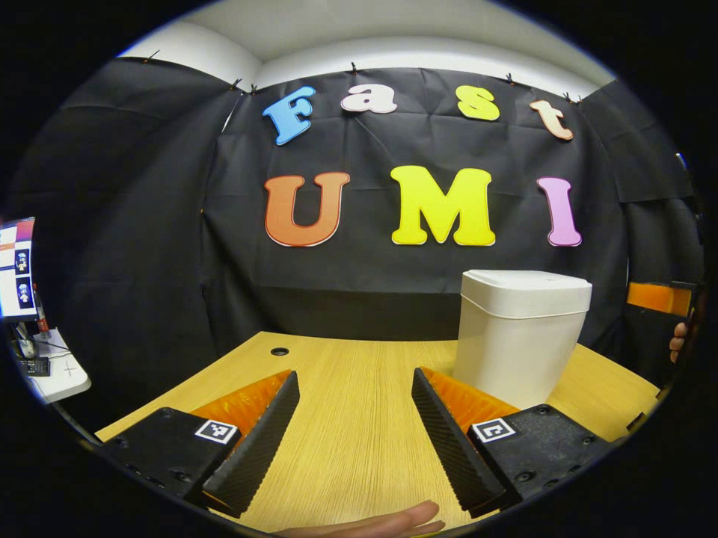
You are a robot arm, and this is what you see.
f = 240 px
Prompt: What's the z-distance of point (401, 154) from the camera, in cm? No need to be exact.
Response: 69 cm, roughly.

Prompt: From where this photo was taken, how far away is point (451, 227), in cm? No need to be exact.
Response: I'd say 67 cm.

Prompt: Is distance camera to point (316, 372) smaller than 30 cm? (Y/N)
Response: N

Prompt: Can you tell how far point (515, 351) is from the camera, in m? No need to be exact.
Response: 0.24 m from the camera.

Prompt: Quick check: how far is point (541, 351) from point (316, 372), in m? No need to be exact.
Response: That's roughly 0.45 m.

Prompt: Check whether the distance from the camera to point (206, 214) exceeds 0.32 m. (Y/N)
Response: Y

